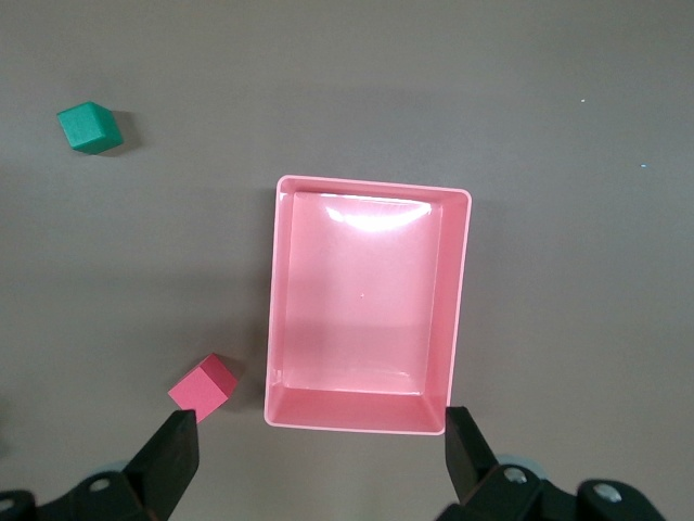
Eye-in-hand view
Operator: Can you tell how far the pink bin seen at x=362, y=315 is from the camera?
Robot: ~62.7 cm
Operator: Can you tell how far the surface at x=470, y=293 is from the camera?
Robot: ~62.7 cm
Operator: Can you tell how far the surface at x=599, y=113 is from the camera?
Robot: ~60.2 cm
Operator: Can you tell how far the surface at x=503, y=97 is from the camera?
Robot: ~59.7 cm
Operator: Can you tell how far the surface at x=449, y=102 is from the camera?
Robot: ~59.6 cm
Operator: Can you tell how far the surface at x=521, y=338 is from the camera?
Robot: ~63.7 cm
